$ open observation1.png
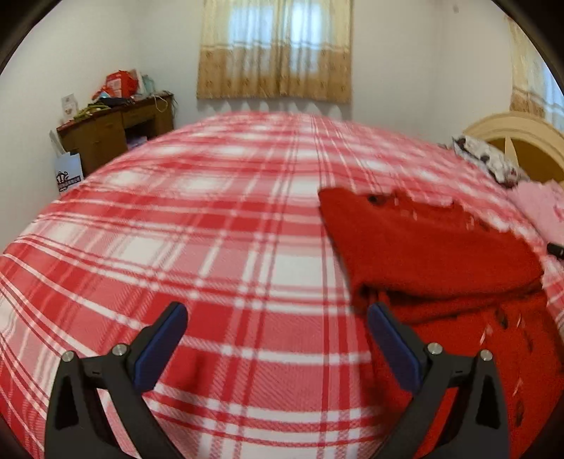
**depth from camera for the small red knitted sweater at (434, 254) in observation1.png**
I'd estimate 18.7 cm.

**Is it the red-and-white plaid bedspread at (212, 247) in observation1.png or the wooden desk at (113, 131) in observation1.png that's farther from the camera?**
I'd go with the wooden desk.

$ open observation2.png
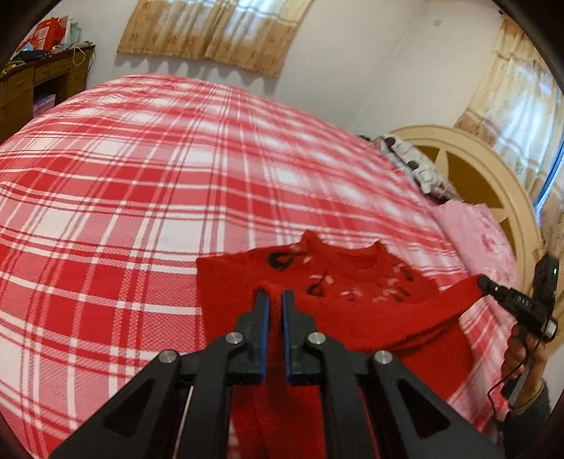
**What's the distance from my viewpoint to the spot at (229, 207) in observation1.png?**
That's 26.3 cm.

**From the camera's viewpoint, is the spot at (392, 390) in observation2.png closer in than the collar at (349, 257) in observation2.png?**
Yes.

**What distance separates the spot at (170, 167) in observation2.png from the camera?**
Estimated at 26.9 cm.

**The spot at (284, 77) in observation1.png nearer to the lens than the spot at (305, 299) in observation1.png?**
No.

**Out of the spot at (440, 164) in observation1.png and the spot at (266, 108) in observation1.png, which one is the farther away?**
It would be the spot at (266, 108) in observation1.png.

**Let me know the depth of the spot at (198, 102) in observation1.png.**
It's about 178.2 cm away.

